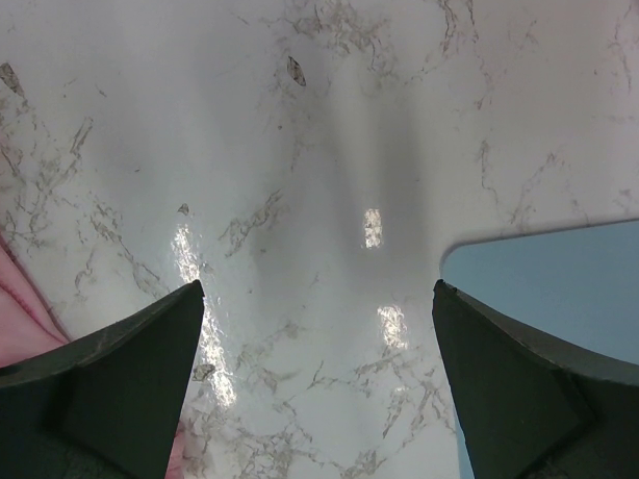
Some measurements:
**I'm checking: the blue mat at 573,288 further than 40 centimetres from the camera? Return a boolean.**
False

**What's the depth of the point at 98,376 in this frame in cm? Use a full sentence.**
The estimated depth of the point at 98,376 from the camera is 8.1 centimetres.

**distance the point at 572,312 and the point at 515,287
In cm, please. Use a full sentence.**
The estimated distance from the point at 515,287 to the point at 572,312 is 3.2 centimetres.

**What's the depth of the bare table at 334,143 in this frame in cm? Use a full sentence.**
The camera is separated from the bare table at 334,143 by 18.4 centimetres.

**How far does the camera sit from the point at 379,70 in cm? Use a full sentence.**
The point at 379,70 appears at a camera distance of 17.8 centimetres.

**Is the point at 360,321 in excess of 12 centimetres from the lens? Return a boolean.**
True

